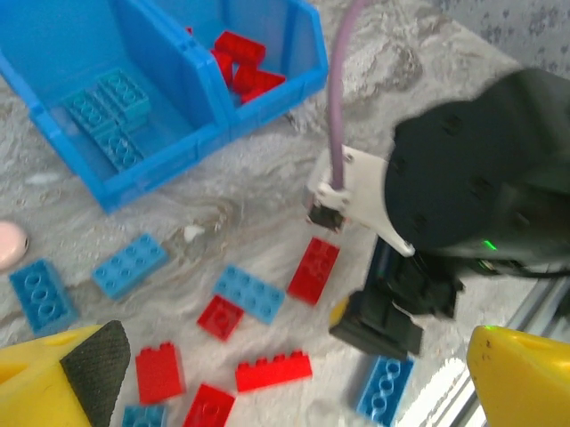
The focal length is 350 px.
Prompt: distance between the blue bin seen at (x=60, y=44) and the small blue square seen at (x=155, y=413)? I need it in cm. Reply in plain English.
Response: The direct distance between the blue bin seen at (x=60, y=44) and the small blue square seen at (x=155, y=413) works out to 42.0 centimetres.

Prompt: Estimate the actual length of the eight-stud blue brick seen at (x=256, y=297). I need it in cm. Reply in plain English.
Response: Taking its longest dimension, the eight-stud blue brick seen at (x=256, y=297) measures about 6.3 centimetres.

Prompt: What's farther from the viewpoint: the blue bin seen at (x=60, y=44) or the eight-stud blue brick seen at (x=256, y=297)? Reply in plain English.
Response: Of the pair the blue bin seen at (x=60, y=44) and the eight-stud blue brick seen at (x=256, y=297), the one farther out is the blue bin.

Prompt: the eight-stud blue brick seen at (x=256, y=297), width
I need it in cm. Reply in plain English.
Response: A grasp on the eight-stud blue brick seen at (x=256, y=297) requires a jaw opening of about 3.1 centimetres.

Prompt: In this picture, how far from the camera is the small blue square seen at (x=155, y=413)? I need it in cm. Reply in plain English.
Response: The photo places the small blue square seen at (x=155, y=413) at a depth of 27.5 centimetres.

